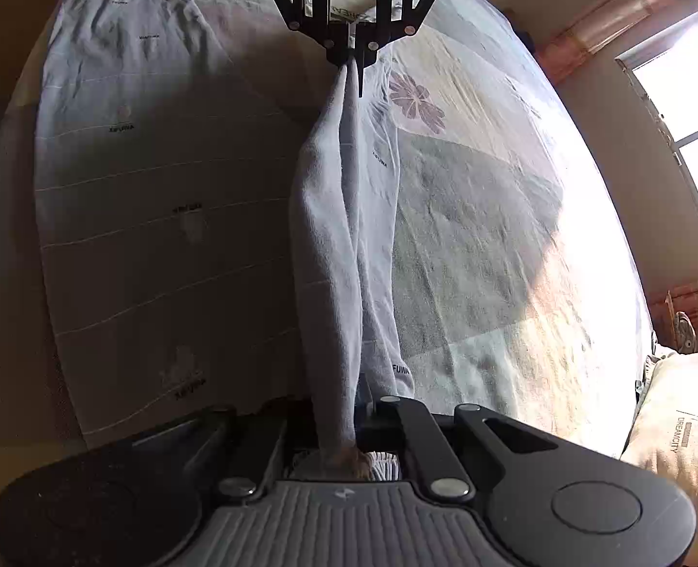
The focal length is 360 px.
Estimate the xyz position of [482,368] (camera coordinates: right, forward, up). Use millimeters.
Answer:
(133, 337, -84)

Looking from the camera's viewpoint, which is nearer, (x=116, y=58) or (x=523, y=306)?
(x=116, y=58)

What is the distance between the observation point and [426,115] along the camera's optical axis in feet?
1.450

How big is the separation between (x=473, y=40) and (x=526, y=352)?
31.14 inches

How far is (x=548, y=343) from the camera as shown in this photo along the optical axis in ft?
1.416

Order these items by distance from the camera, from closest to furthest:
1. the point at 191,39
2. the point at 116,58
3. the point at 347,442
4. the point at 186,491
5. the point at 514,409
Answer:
the point at 186,491 → the point at 347,442 → the point at 116,58 → the point at 191,39 → the point at 514,409

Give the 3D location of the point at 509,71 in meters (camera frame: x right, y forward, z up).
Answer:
(0.453, 0.819, 0.601)

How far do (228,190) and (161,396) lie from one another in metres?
0.147

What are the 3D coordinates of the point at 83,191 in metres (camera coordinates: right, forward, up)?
(-0.172, 0.183, 0.062)

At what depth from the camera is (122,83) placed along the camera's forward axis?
21.6cm

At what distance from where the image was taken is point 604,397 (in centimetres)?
52.0

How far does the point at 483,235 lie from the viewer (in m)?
0.410

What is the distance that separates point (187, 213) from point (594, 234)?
2.969 feet

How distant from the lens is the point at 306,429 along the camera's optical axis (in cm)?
9.4

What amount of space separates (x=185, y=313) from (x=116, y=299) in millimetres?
44

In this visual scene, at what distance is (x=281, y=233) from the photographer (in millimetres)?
257

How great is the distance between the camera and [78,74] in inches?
7.67

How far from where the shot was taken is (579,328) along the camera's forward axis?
1.679 ft

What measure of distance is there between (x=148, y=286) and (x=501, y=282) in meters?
0.366

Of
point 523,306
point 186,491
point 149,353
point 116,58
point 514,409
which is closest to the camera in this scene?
point 186,491

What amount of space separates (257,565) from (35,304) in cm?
21.0

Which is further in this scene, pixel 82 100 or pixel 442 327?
pixel 442 327

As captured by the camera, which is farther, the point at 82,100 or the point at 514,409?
the point at 514,409
